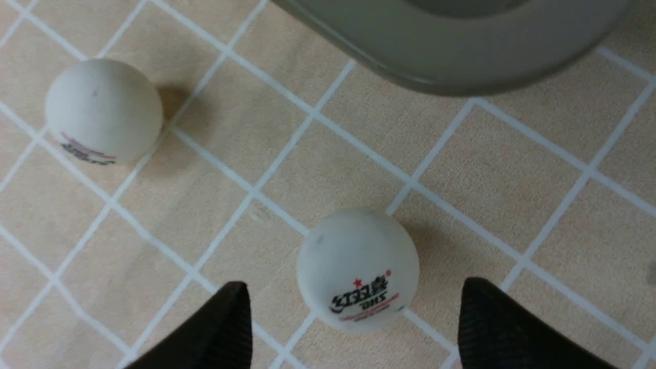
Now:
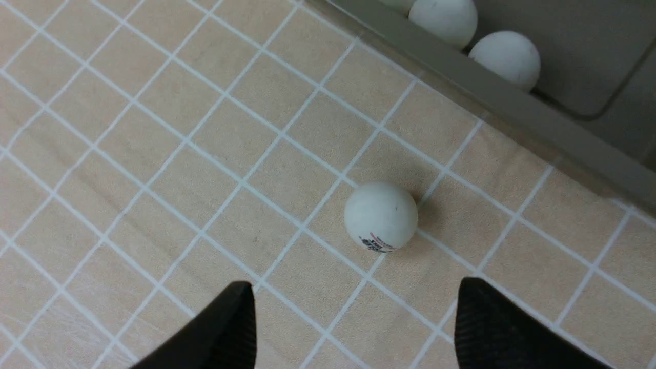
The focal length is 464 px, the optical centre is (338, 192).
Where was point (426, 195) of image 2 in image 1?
[196, 86]
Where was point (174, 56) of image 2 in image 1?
out of view
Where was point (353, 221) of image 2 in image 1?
[47, 116]
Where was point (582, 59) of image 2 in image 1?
out of view
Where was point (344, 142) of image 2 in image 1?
[97, 18]
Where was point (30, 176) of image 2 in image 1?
out of view
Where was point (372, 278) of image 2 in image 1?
[116, 203]
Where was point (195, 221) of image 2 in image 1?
out of view
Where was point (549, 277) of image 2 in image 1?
[347, 196]
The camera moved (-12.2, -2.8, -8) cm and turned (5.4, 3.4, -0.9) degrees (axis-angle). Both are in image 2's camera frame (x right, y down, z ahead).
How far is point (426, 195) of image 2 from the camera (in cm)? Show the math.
Same point in image 1: (196, 86)
Lens distortion: small
Without the rotation = (196, 86) rotated by (-5.4, -3.4, 0.9) degrees = (169, 127)
Parallax in x = 169 - 426 = -257 px
Pixels from centre = 169 - 338 = -169 px
Depth = (focal length * move right - pixels from centre * move ahead) / parallax = (464 * (-12.2) - (-169) * (-8)) / (-257) = (-5660.8 - 1352) / (-257) = -7012.8 / (-257) = 27.3 cm
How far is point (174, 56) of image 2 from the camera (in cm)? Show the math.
Same point in image 1: out of view, so can't triangulate
Depth ≈ 31.4 cm
